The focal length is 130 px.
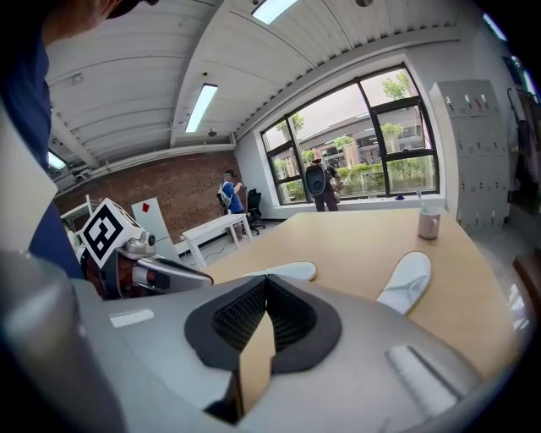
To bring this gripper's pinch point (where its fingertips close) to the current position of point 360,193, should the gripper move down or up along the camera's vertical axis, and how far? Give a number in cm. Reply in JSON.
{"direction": "up", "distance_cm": 41.5}

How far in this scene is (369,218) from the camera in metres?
0.555

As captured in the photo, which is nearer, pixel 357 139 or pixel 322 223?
pixel 322 223

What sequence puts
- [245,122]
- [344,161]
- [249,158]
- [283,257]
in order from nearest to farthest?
[283,257], [344,161], [245,122], [249,158]

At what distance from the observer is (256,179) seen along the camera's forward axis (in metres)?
3.408

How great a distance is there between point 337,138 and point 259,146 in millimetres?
1833

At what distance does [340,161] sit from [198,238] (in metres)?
2.634

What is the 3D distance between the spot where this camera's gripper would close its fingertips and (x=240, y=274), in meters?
0.388

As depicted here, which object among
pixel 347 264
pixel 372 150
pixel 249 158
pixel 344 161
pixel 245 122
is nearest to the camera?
pixel 347 264

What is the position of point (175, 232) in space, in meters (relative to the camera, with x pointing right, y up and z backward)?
(-2.259, -0.474, -2.595)

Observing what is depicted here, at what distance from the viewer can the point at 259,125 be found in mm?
2660

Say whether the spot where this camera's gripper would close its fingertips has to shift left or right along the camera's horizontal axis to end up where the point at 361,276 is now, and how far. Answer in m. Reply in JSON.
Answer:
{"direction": "right", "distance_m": 0.246}

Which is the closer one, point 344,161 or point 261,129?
point 344,161

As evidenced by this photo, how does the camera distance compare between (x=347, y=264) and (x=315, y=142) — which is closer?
(x=347, y=264)

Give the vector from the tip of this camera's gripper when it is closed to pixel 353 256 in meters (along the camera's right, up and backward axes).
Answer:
(0.275, -0.090, -0.246)

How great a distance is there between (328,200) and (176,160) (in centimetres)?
347.3

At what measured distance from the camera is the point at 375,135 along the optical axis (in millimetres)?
1522

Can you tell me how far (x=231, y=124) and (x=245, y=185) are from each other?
1.761 meters

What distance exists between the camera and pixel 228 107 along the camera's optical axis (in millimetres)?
2009

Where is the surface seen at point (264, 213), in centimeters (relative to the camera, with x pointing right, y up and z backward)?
(-17.9, -3.6, -369.8)

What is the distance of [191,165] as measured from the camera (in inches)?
112.16

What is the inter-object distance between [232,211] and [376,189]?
279.6 centimetres

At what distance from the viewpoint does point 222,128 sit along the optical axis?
270.1cm

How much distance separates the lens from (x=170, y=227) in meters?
2.518

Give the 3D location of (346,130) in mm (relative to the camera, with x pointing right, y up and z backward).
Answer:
(1374, 1479, -1864)

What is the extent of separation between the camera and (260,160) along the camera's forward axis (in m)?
3.062

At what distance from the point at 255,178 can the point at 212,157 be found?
1373mm
